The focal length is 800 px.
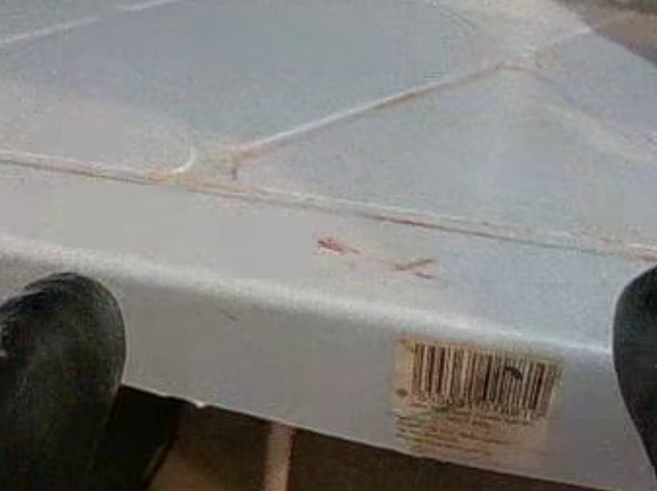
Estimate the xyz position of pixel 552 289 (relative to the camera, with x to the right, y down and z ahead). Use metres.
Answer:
(0.045, 0.009, 0.162)

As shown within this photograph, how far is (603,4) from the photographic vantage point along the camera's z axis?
292mm

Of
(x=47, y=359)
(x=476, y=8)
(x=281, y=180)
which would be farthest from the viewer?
(x=476, y=8)

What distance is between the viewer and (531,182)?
0.196 metres

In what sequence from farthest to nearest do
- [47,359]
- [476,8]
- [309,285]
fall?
[476,8] → [309,285] → [47,359]

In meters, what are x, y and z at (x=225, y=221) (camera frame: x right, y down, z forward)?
(-0.024, -0.005, 0.182)

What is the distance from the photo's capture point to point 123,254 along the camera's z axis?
0.173 metres

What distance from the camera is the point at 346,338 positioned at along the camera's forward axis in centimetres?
16.1

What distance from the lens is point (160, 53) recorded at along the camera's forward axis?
0.258m

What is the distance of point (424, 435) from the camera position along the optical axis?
0.553 feet

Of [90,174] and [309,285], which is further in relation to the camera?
[90,174]

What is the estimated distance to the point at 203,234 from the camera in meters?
0.178

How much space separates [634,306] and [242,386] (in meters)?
0.098

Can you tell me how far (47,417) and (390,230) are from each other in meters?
0.112

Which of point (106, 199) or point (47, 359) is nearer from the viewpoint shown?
point (47, 359)

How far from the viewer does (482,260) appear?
0.559ft

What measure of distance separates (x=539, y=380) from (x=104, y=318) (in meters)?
0.089

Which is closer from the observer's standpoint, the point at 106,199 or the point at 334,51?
the point at 106,199

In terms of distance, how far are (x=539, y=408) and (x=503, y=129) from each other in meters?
0.088

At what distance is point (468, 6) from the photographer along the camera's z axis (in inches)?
11.38

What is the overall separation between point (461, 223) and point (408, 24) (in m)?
0.117

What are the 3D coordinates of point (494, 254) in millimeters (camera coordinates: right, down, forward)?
(35, 2, 172)

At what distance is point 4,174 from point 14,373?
14.0 cm
